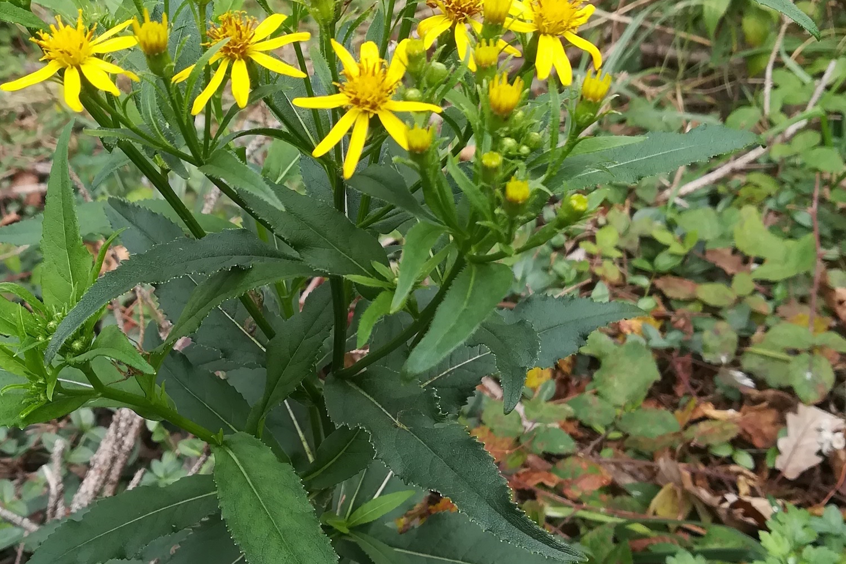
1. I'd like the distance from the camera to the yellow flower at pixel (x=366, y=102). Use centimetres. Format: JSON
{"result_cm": 37.0}
